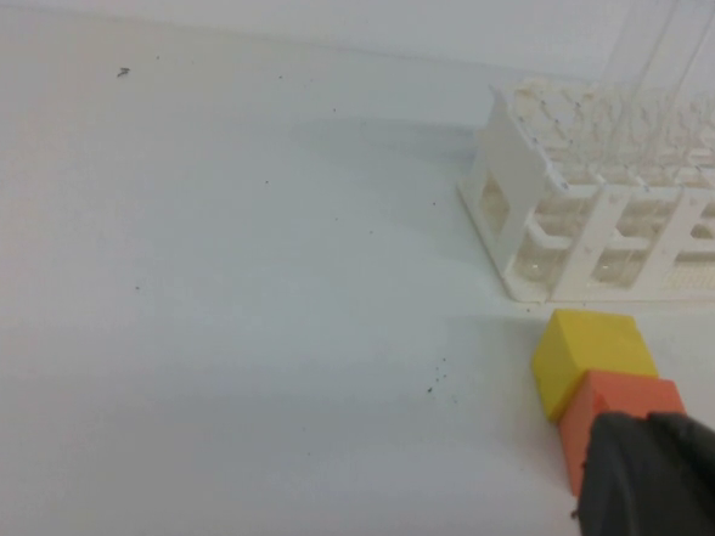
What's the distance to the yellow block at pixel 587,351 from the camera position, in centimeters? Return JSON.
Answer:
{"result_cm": 28.4}
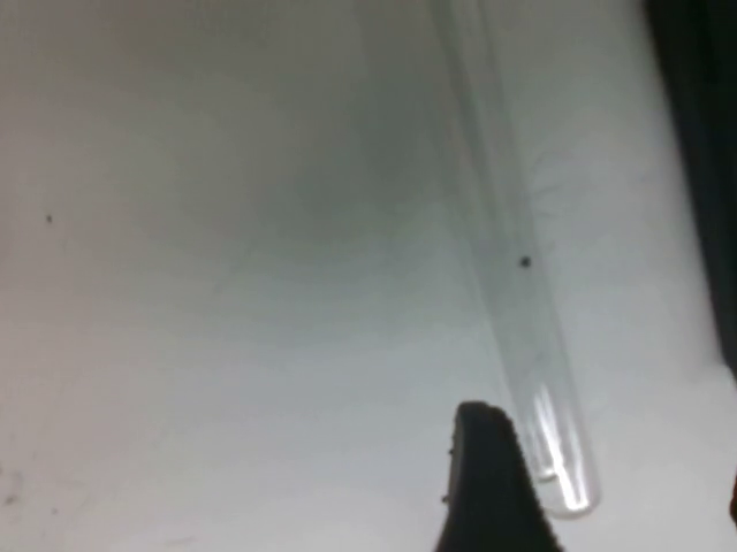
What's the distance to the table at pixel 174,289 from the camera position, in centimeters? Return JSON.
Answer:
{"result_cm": 13.7}
